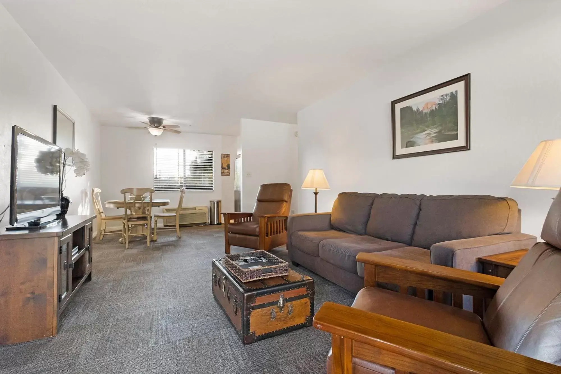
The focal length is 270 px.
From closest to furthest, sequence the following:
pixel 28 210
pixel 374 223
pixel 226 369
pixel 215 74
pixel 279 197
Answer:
pixel 226 369 → pixel 28 210 → pixel 374 223 → pixel 215 74 → pixel 279 197

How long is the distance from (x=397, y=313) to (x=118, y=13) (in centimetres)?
280

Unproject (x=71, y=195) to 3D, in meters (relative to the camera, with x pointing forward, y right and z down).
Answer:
(3.73, -2.91, 0.12)

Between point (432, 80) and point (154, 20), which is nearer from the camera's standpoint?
point (154, 20)

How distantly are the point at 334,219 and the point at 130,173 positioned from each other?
526 cm

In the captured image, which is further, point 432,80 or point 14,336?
point 432,80

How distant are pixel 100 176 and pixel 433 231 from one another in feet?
21.1

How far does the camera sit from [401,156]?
2973 millimetres

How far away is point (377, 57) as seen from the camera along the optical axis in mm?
2947

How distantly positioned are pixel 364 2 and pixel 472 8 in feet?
2.98

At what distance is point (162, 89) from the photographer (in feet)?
12.4

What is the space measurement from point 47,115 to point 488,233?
420 centimetres

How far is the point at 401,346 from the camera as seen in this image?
64 centimetres

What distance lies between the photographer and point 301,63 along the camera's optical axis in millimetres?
3059

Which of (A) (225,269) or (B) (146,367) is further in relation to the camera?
(A) (225,269)

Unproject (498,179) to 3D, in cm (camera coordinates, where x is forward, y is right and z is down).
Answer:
(215, 176, -6)

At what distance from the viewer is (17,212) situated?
1764 millimetres

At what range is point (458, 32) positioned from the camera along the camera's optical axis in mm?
2424

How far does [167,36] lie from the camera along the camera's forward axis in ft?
8.09

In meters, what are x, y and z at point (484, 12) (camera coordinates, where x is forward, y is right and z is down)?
(2.21, 1.68, -1.45)

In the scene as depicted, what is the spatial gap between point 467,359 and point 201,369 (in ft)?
4.16

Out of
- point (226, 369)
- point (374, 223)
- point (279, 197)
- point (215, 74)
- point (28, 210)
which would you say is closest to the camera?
point (226, 369)

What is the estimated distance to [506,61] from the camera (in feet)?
6.87
